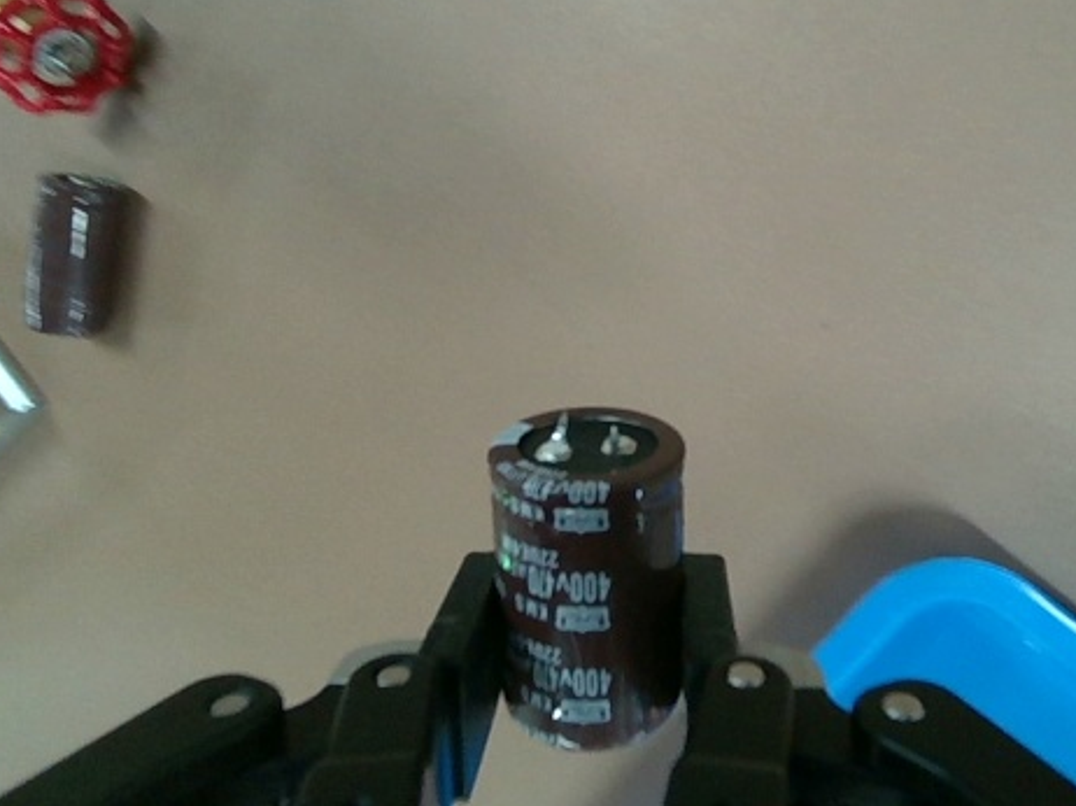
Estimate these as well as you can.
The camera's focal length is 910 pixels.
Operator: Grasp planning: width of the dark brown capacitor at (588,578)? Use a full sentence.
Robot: From the image, the width of the dark brown capacitor at (588,578) is estimated at 2.8 cm.
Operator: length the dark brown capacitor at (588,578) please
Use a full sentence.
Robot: The real-world length of the dark brown capacitor at (588,578) comes to approximately 5.1 cm.
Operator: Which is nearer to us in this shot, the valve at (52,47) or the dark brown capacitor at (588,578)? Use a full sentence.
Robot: In the comparison between the valve at (52,47) and the dark brown capacitor at (588,578), the closer to the camera is the dark brown capacitor.
